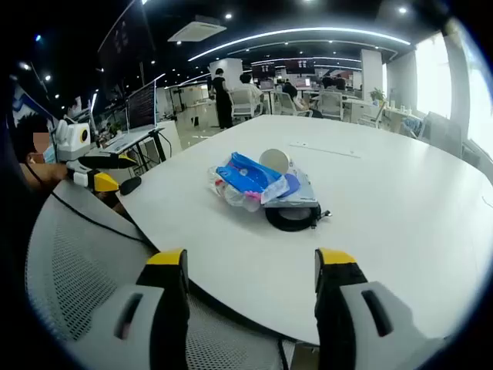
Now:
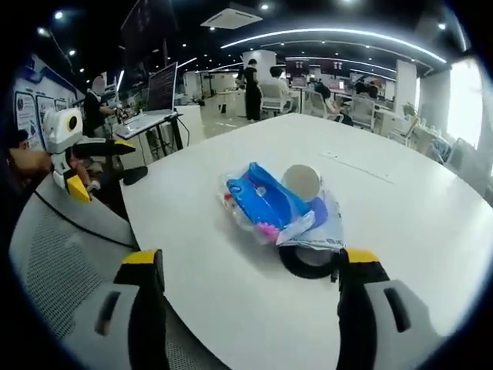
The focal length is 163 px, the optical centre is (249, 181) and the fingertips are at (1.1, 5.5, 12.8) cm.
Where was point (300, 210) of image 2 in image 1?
[275, 177]
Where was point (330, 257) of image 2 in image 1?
[307, 213]
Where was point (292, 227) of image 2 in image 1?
[270, 188]
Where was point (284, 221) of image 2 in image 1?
[264, 187]
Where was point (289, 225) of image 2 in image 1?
[267, 187]
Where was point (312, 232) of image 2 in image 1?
[289, 196]
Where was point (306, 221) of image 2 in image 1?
[281, 185]
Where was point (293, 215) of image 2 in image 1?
[270, 182]
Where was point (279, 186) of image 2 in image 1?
[257, 165]
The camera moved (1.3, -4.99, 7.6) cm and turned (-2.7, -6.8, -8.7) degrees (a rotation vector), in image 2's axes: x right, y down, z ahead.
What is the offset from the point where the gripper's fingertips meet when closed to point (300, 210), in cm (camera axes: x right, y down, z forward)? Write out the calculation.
Same point in image 1: (275, 177)
Lens distortion: small
With the camera's turn undone = (275, 177) rotated by (2.7, 6.8, 8.7) degrees = (296, 175)
Shift in y = 175 - 210 = -35 px
Pixels from centre = 175 - 181 = -6 px
Depth = (focal length * move down - pixels from centre * move ahead) / shift = (163 * (-4.99) - (-6) * 7.6) / (-35) = (-813.37 - (-45.6)) / (-35) = -767.77 / (-35) = 21.9 cm
Right of the camera ~ 7.2 cm
Down from the camera ~ 4.2 cm
From the fingertips = (right, down, depth) - fingertips = (7.2, 4.2, 21.9) - (1.1, 5.5, 12.8) = (6.1, -1.3, 9.1) cm
If I closed now, would that point be between the fingertips? no
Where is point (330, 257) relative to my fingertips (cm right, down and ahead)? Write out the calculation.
Same point in image 1: (307, 213)
Lens distortion: too large to triangulate
Estimated depth ~ 20.6 cm
Right of the camera ~ 12.2 cm
Down from the camera ~ 11.5 cm
From the fingertips = (right, down, depth) - fingertips = (12.2, 11.5, 20.6) - (1.1, 5.5, 12.8) = (11.1, 6.0, 7.8) cm
If I closed now, would that point be between the fingertips? no
